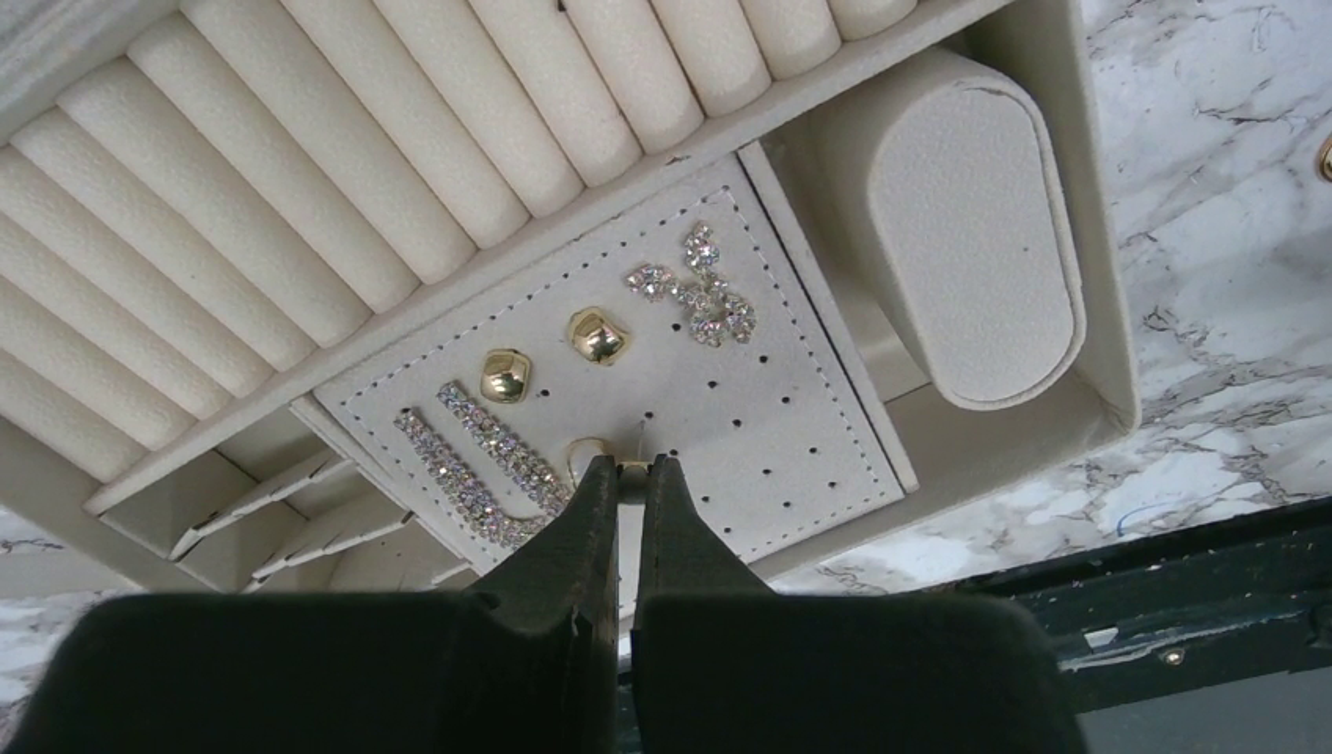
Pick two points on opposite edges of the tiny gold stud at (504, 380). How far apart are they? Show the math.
Physical size ≈ 1.1 cm
Edges: (501, 403), (510, 350)
Size in pixels = √((510 - 501)² + (403 - 350)²) = 54 px
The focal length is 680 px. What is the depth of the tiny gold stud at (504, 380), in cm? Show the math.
Distance = focal length × physical size / size in pixels = 680 × 1.1 / 54 = 13.9 cm
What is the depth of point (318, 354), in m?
0.142
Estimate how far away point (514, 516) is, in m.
0.163
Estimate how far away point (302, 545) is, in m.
0.178
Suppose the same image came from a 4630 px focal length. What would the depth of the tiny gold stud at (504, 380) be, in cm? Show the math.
Distance = focal length × physical size / size in pixels = 4630 × 1.1 / 54 = 94.3 cm
